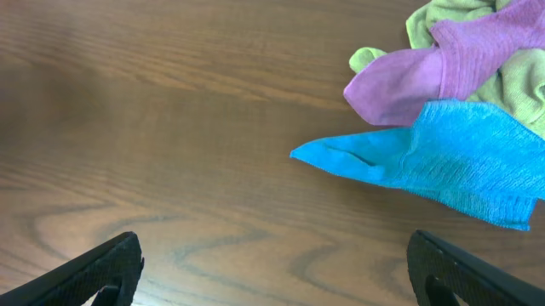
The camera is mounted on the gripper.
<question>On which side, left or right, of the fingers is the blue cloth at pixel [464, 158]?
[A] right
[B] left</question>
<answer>[A]</answer>
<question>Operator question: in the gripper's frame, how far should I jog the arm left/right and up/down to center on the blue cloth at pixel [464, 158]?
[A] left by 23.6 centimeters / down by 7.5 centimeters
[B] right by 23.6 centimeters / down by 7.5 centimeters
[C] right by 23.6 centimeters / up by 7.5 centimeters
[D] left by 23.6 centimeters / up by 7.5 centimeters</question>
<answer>[B]</answer>
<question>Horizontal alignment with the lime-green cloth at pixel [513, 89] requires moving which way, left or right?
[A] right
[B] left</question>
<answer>[A]</answer>
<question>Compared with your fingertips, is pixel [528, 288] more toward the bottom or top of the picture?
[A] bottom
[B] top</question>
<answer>[A]</answer>
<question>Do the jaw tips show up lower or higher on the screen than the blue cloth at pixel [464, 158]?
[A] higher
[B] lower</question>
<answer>[B]</answer>
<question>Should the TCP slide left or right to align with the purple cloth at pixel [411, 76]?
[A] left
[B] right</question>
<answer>[B]</answer>
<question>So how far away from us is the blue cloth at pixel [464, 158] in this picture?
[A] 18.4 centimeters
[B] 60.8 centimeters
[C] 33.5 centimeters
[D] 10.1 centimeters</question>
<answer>[C]</answer>
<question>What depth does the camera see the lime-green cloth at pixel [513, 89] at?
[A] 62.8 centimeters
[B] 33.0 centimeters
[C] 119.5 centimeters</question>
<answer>[B]</answer>
